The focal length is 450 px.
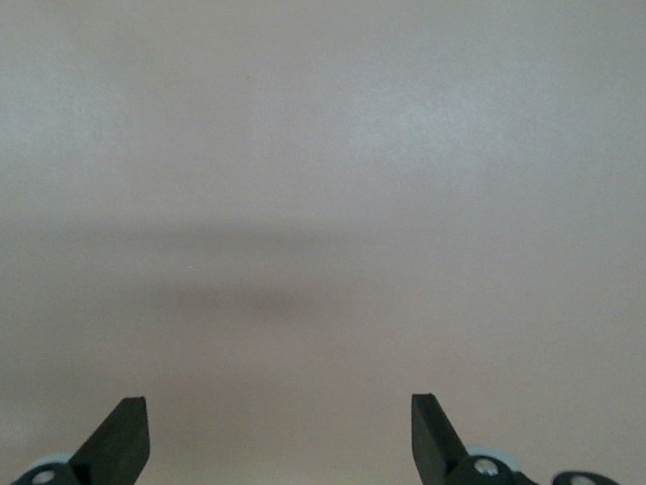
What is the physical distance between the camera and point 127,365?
2.204 feet

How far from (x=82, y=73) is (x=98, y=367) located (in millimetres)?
433

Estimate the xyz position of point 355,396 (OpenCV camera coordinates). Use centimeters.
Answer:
(4.8, 22.5, 65.8)

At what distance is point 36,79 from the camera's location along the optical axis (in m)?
0.612

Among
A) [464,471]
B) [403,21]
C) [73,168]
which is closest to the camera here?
[464,471]

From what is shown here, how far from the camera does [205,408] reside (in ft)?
2.218

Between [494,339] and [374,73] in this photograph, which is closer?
[374,73]

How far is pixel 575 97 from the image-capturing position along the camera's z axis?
573mm

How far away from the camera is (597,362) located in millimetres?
627

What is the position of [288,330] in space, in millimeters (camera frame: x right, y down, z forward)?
(-50, 127, 649)

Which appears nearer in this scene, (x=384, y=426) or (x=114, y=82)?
(x=114, y=82)

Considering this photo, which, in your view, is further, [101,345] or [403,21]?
[101,345]

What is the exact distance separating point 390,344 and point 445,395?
109mm

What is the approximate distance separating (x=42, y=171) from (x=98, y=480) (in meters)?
0.644

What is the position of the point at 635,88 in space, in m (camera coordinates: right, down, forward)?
(0.391, -0.193, 0.566)

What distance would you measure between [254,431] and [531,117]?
1.941ft

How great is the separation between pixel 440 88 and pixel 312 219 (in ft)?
0.788

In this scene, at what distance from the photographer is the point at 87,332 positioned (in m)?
0.668

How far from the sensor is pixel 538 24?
22.08 inches

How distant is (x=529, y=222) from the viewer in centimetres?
60.2

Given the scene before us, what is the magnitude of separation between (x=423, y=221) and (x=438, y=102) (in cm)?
15.7

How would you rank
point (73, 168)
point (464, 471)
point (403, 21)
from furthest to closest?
point (73, 168), point (403, 21), point (464, 471)

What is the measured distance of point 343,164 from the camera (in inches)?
23.85
